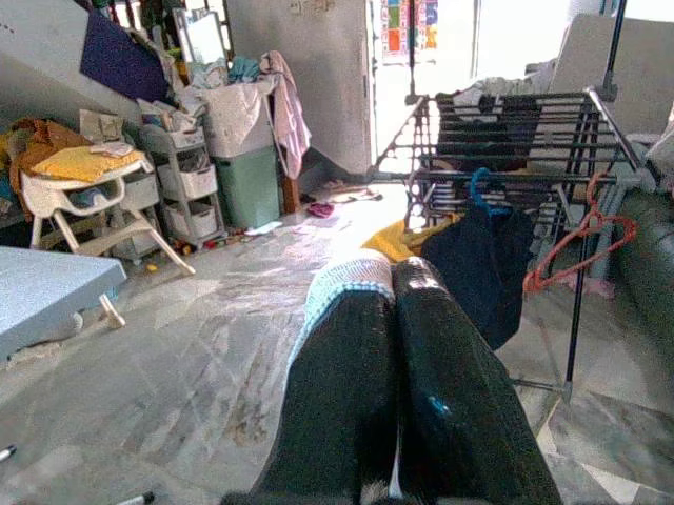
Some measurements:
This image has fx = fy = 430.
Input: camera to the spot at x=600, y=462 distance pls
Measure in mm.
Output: approximately 1122 millimeters
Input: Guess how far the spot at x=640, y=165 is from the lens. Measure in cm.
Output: approximately 82.0 centimeters
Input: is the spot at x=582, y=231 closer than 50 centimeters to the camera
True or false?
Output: false
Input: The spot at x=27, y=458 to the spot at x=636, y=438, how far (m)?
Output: approximately 1.779 meters
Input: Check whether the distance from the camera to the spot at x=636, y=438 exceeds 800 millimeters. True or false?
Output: true
